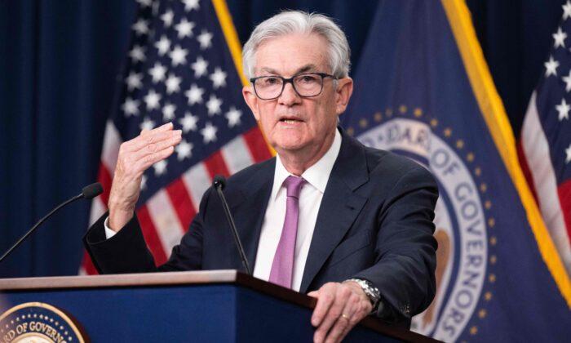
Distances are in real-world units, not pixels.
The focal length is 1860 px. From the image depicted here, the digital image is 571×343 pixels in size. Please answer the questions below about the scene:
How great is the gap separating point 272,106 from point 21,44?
5.64 m

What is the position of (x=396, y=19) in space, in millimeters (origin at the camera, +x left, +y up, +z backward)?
(-516, 710, -8672)

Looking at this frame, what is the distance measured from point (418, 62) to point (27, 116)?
2.89 m

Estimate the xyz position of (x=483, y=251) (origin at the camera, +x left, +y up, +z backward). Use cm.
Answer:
(-87, -35, -818)

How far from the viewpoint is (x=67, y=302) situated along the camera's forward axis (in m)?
3.67

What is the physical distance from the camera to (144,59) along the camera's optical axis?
9672mm

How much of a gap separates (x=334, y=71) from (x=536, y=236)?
2.72m

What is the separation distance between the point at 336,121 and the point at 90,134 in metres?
4.91

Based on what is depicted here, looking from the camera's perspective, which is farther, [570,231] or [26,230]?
[26,230]

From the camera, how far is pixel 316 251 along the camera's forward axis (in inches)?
190

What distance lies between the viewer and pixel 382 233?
15.8 ft

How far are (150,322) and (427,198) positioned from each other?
1687mm

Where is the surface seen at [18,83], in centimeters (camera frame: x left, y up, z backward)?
(154, 51, -1072)

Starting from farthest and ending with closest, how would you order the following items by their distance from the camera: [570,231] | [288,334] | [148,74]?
[148,74] > [570,231] > [288,334]

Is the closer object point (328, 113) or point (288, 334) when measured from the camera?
point (288, 334)

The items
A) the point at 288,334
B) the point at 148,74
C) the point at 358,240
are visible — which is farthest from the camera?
the point at 148,74

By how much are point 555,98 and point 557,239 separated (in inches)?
26.1

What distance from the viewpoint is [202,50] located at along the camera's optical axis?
9.40m

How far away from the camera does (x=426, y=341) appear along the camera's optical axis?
14.0ft

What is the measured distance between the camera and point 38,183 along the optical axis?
10.5m

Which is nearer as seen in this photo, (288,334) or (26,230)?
(288,334)

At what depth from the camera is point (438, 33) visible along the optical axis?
8516 mm

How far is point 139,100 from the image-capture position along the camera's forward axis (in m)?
9.51
